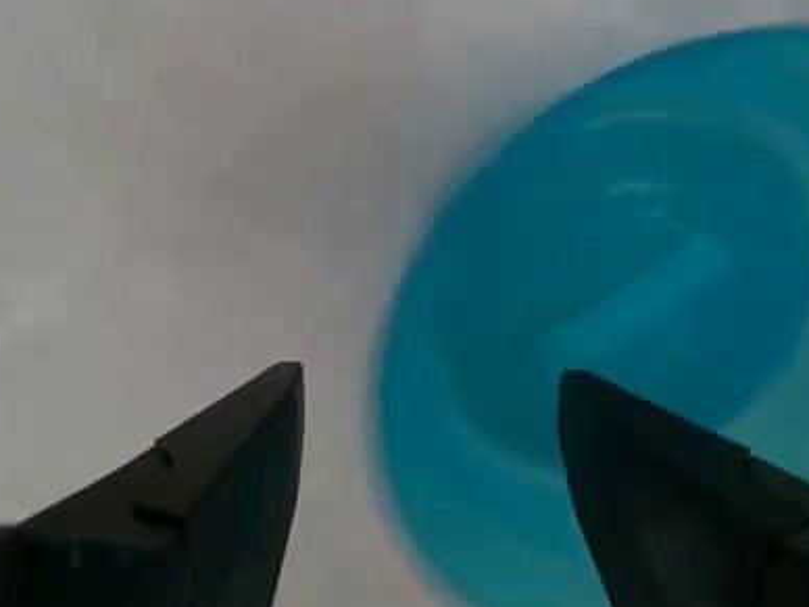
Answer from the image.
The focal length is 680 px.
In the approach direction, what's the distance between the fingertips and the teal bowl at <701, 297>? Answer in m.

0.027 m

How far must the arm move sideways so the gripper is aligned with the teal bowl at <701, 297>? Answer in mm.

Right: 55 mm

